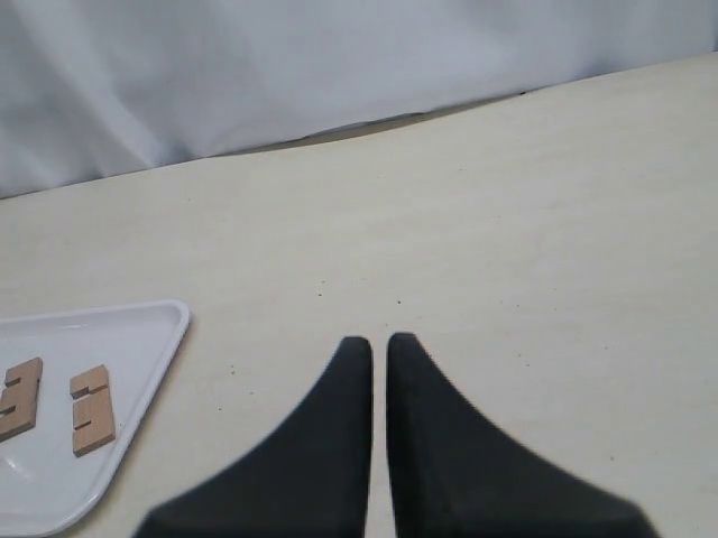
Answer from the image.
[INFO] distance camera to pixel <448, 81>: 650 millimetres.
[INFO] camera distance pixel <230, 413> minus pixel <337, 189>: -217 millimetres.
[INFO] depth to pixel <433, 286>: 418 millimetres.
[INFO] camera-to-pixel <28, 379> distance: 426 millimetres.
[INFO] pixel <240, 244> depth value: 529 millimetres.
